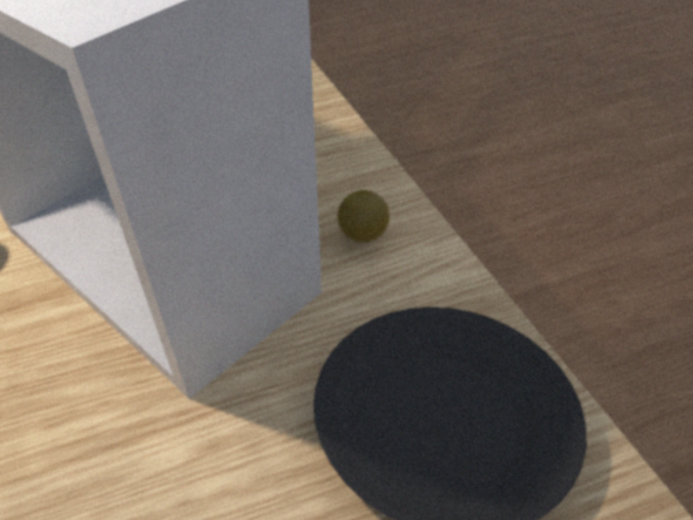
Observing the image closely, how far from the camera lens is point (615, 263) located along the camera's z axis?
1.870 m

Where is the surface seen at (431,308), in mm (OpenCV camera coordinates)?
(77, 46, 571)

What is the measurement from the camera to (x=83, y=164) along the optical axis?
709 mm

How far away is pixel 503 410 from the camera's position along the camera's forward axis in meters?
0.516

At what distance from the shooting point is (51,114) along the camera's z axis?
0.650 m

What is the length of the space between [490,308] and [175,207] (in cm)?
33.2

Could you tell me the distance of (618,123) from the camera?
2415 millimetres

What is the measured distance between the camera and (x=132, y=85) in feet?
1.113

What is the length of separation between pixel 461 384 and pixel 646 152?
2043 millimetres

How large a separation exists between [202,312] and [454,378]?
225 mm

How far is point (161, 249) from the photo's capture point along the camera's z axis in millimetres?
415

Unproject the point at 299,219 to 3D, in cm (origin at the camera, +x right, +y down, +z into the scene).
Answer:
(-4.2, -3.5, 52.8)

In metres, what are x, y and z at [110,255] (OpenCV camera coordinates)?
(-0.255, -0.005, 0.635)

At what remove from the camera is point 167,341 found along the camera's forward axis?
18.64 inches

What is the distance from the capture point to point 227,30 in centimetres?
37.5
